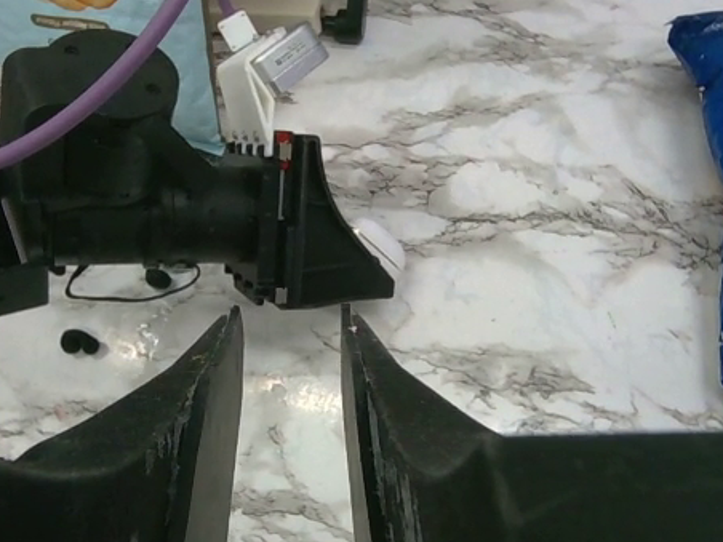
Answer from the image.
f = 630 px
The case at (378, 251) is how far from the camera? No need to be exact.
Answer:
17 inches
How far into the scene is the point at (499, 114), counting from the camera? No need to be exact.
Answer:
19 inches
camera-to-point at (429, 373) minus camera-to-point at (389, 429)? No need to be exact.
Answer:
13 inches
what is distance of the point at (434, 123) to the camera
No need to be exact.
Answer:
19 inches
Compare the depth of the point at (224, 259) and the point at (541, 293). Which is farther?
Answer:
the point at (541, 293)
